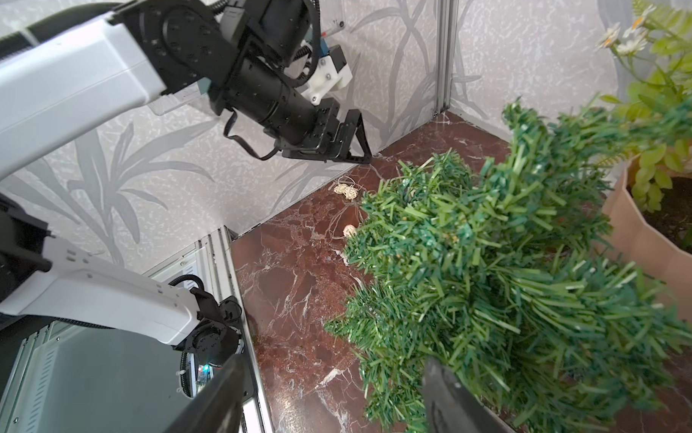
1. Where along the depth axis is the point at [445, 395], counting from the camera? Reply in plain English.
From where the picture was taken, the point at [445, 395] is about 7.6 cm away.
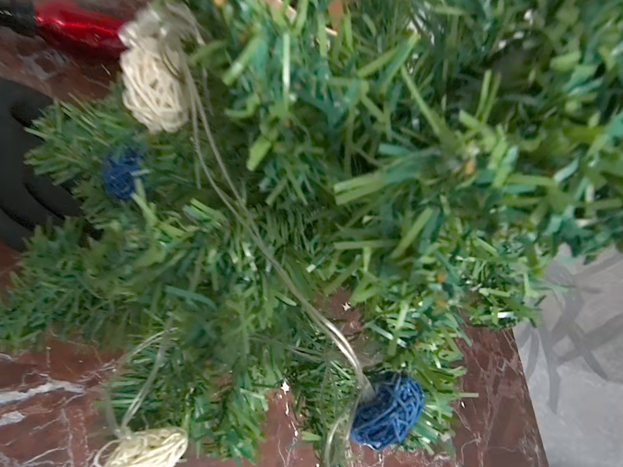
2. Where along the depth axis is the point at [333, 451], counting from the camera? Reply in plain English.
From where the picture was taken, the point at [333, 451] is about 20.9 cm away.
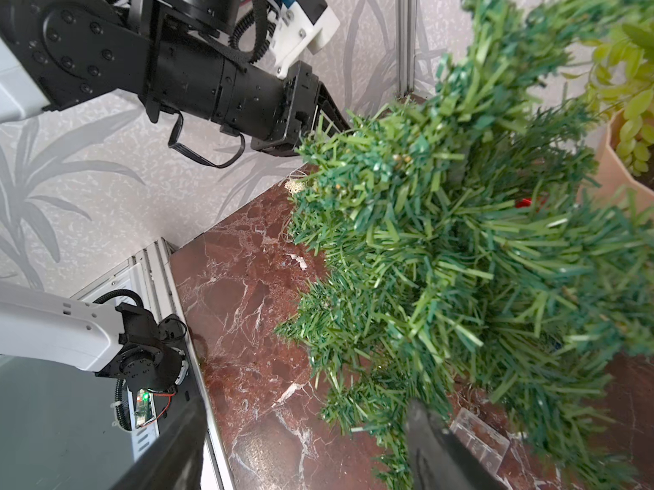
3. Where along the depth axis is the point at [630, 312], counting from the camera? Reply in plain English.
From where the picture was taken, the point at [630, 312] is about 13.8 cm away.
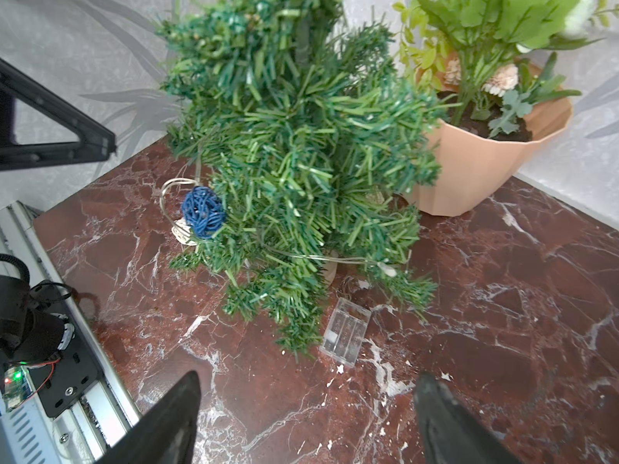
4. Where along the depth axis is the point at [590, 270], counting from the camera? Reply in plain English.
From where the picture was taken, the point at [590, 270] is about 42.8 cm away.
